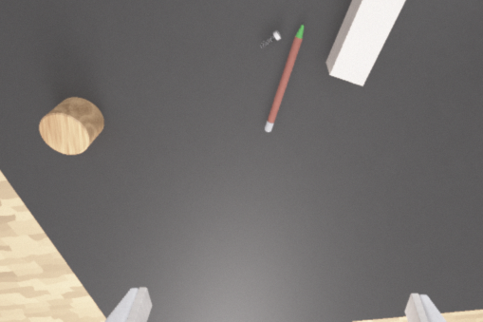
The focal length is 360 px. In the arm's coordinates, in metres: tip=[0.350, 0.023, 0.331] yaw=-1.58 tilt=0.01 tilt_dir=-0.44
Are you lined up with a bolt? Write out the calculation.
Bolt: pixel (271, 39)
Where the gripper would land: (281, 41)
Error right in the image ≈ -0.009 m
Error up in the image ≈ 0.004 m
Image right, in the arm's axes = (cos(yaw), sin(yaw)) = (cos(-1.58), sin(-1.58)) = (-0.009, -1.000)
Image up, in the arm's axes = (-sin(yaw), cos(yaw)) = (1.000, -0.009)
Move = error right × image right + error up × image up = -0.009 × (-0.009, -1.000) + 0.004 × (1.000, -0.009) = (0.004, 0.009) m
Target = tip + move = (0.350, 0.023) + (0.004, 0.009) = (0.354, 0.032) m
Distance to move = √(0.004² + 0.009²) = 0.010 m
Lined up (within 0.02 m)? 0.010 < 0.02, so yes
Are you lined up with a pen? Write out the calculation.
Pen: pixel (285, 78)
Where the gripper would land: (281, 41)
Error right in the image ≈ 0.005 m
Error up in the image ≈ -0.036 m
Image right, in the arm's axes = (cos(yaw), sin(yaw)) = (cos(-1.58), sin(-1.58)) = (-0.009, -1.000)
Image up, in the arm's axes = (-sin(yaw), cos(yaw)) = (1.000, -0.009)
Move = error right × image right + error up × image up = 0.005 × (-0.009, -1.000) + (-0.036) × (1.000, -0.009) = (-0.036, -0.005) m
Target = tip + move = (0.350, 0.023) + (-0.036, -0.005) = (0.314, 0.018) m
Distance to move = √((-0.036)² + (-0.005)²) = 0.036 m
Lined up (within 0.02 m)? 0.036 ≥ 0.02, so no
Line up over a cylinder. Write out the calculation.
Cylinder: pixel (71, 125)
Where the gripper would land: (281, 41)
Error right in the image ≈ -0.214 m
Error up in the image ≈ -0.079 m
Image right, in the arm's axes = (cos(yaw), sin(yaw)) = (cos(-1.58), sin(-1.58)) = (-0.009, -1.000)
Image up, in the arm's axes = (-sin(yaw), cos(yaw)) = (1.000, -0.009)
Move = error right × image right + error up × image up = -0.214 × (-0.009, -1.000) + (-0.079) × (1.000, -0.009) = (-0.077, 0.215) m
Target = tip + move = (0.350, 0.023) + (-0.077, 0.215) = (0.273, 0.238) m
Distance to move = √((-0.077)² + 0.215²) = 0.228 m
Lined up before moving (within 0.02 m)? 0.228 ≥ 0.02, so no
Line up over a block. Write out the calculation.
Block: pixel (366, 28)
Where the gripper would land: (281, 41)
Error right in the image ≈ 0.076 m
Error up in the image ≈ 0.024 m
Image right, in the arm's axes = (cos(yaw), sin(yaw)) = (cos(-1.58), sin(-1.58)) = (-0.009, -1.000)
Image up, in the arm's axes = (-sin(yaw), cos(yaw)) = (1.000, -0.009)
Move = error right × image right + error up × image up = 0.076 × (-0.009, -1.000) + 0.024 × (1.000, -0.009) = (0.023, -0.076) m
Target = tip + move = (0.350, 0.023) + (0.023, -0.076) = (0.373, -0.053) m
Distance to move = √(0.023² + (-0.076)²) = 0.079 m
Lined up before moving (within 0.02 m)? 0.079 ≥ 0.02, so no
